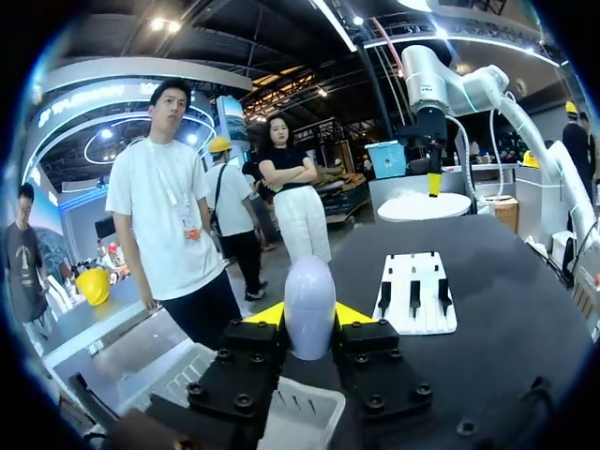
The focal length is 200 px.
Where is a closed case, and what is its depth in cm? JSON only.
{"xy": [309, 305], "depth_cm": 8.4}
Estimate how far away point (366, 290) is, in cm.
41.9
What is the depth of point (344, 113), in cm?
563.0
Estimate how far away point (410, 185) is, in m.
1.388
